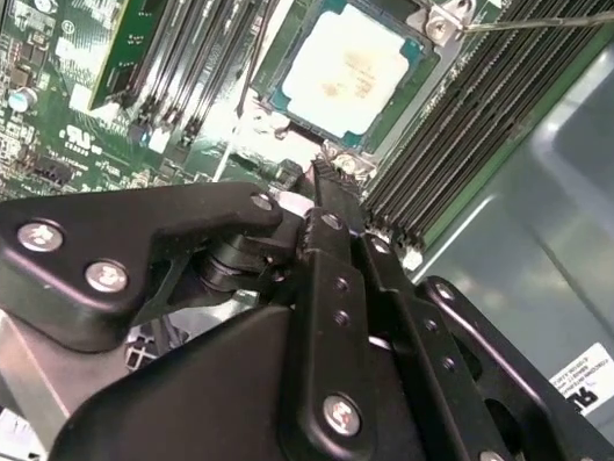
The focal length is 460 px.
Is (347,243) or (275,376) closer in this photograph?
(275,376)

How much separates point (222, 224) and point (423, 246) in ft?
0.514

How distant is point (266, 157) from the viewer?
22.0 cm

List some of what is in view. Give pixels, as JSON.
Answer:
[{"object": "thin silver wire locking lever", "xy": [536, 23]}]

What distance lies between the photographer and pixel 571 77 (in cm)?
20.0

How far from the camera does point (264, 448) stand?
0.061m

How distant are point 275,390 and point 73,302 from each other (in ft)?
0.105

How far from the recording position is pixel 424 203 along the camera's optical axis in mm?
231

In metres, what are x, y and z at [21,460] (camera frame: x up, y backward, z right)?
(-0.111, -0.218, -0.137)

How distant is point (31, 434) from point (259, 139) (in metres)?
0.178

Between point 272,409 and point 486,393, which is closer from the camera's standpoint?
point 272,409

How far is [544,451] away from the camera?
0.089 metres

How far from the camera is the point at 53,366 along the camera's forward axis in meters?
0.063

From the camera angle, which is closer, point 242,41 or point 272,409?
point 272,409

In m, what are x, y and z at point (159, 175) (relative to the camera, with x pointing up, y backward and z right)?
(0.027, -0.224, -0.073)

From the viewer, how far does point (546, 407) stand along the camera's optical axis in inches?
3.71

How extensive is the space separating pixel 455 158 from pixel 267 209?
13.3 cm

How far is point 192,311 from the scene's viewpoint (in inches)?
11.54
